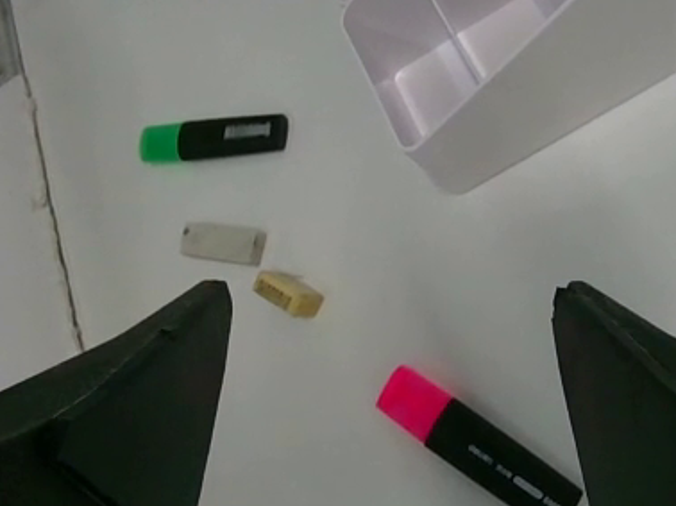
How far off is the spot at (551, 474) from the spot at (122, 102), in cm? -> Approximately 38.2 centimetres.
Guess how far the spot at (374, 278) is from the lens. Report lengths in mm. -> The camera is 391 millimetres from the spot at (374, 278).
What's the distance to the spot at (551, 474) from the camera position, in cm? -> Estimated at 31.6 centimetres.
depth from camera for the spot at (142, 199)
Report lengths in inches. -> The depth is 19.0 inches.
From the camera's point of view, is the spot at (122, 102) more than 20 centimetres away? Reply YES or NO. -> YES.
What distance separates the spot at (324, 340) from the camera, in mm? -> I'd estimate 395 millimetres.
